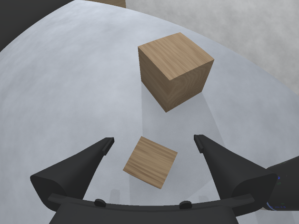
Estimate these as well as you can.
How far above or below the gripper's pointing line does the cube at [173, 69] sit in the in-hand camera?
Up 6.0 centimeters
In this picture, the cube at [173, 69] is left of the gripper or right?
Right
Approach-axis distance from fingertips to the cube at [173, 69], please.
1.8 centimeters
